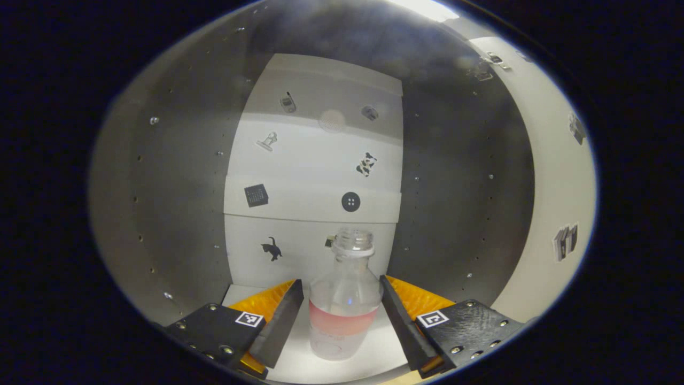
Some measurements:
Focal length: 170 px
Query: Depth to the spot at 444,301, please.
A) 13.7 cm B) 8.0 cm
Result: B
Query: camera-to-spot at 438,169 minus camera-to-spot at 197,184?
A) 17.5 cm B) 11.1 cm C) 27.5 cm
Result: B
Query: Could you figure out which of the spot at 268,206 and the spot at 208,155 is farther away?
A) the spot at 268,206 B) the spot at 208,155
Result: A
